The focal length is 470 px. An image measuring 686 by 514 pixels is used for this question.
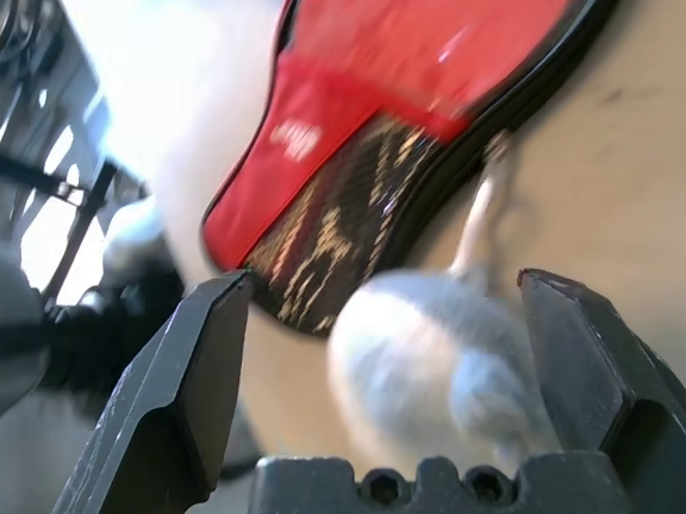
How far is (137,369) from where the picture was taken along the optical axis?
8.4 cm

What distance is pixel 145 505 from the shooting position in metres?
0.073

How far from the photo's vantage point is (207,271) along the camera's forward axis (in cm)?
28.6

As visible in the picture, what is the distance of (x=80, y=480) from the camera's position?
0.066 meters

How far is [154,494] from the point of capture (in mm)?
75

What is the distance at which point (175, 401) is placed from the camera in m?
0.077

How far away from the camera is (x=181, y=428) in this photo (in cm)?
8.0
